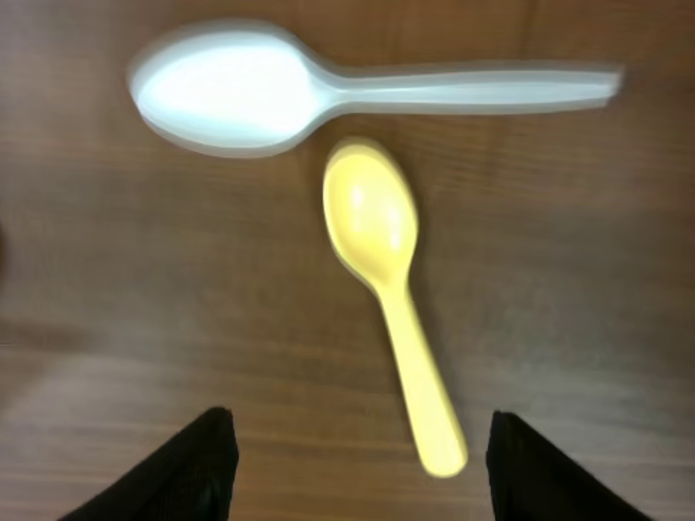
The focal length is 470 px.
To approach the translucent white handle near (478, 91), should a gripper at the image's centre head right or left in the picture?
Right.

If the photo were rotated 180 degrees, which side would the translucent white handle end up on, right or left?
Left.

